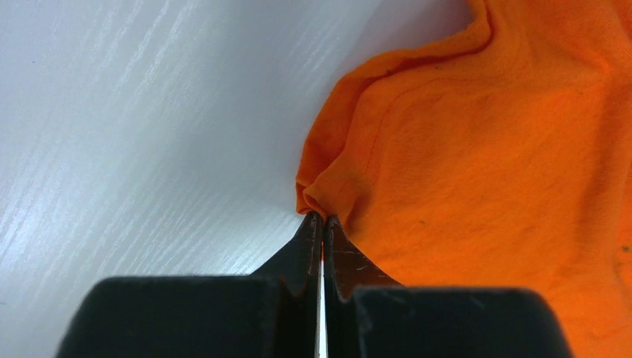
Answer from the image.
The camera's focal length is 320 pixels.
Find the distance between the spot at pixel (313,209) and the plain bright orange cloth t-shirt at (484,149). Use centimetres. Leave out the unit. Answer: 8.0
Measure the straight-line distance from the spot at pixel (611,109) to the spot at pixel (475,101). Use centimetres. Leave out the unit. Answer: 6.4
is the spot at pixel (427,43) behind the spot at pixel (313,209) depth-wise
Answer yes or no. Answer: no
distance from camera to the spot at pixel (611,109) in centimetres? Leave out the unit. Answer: 13.8
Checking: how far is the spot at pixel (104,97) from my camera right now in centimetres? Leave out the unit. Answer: 11.3
